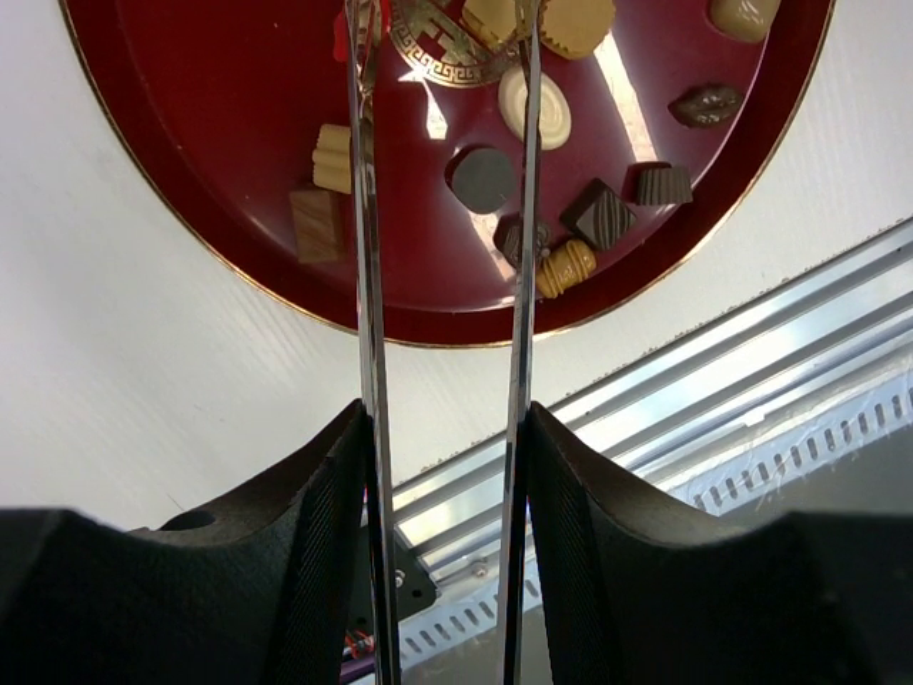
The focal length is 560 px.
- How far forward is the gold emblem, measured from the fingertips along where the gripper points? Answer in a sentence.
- The gold emblem is 169 millimetres ahead.
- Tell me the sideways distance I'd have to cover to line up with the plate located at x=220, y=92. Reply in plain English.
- 97 millimetres to the left to line up with the plate.
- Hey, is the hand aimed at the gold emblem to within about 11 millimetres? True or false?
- False
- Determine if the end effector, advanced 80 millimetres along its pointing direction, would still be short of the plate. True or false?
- True
